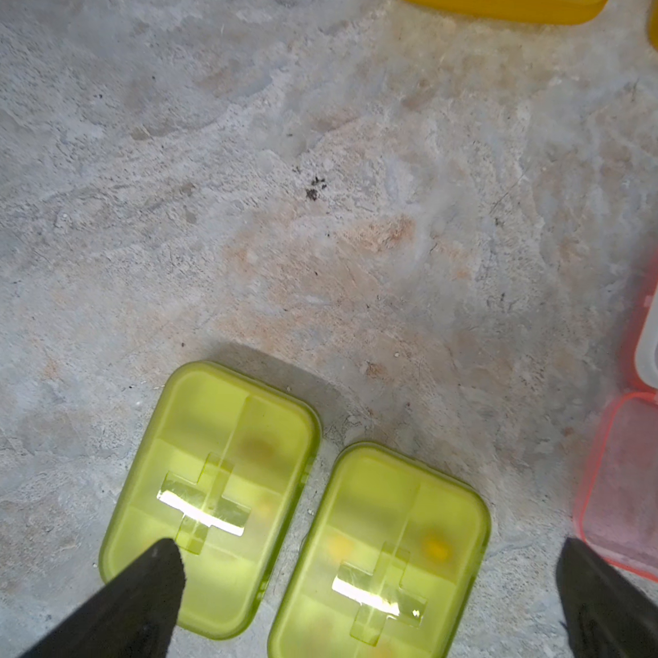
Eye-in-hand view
pre-approach TCP alignment for the cross near column 377, row 590:
0.5 cm to the right, 7.0 cm down.
forward gap from the gripper tips along the gripper's axis to the cross near column 377, row 590:
3.6 cm.
